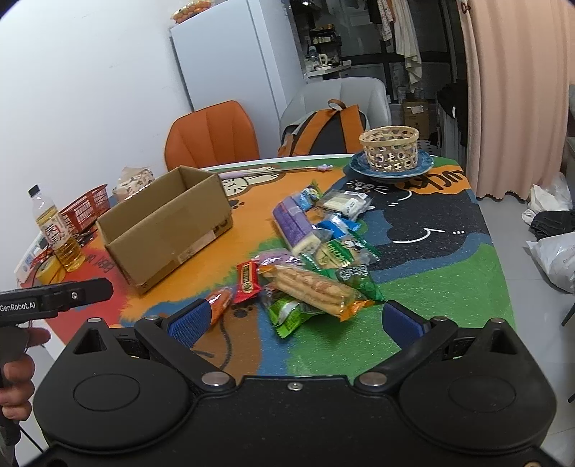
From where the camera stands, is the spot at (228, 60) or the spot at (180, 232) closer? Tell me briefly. The spot at (180, 232) is closer to the camera.
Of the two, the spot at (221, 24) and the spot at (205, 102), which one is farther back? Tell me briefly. The spot at (205, 102) is farther.
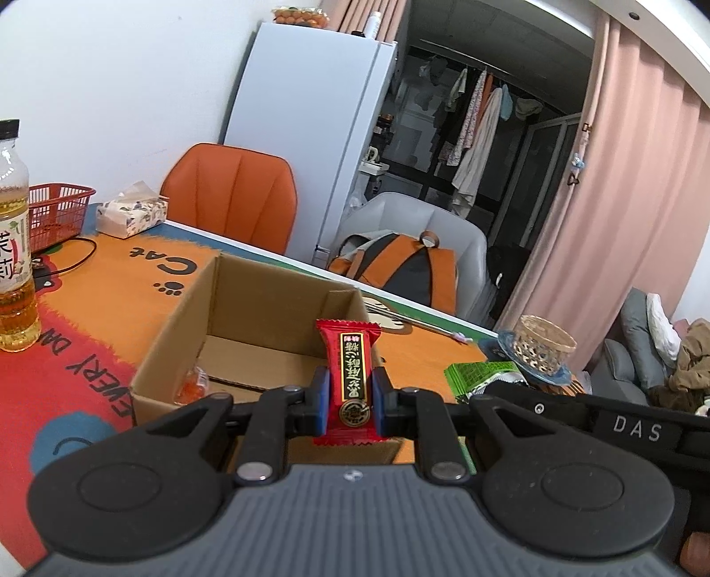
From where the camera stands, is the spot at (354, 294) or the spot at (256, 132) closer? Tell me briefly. The spot at (354, 294) is closer to the camera.
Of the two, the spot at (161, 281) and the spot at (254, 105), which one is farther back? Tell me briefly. The spot at (254, 105) is farther.
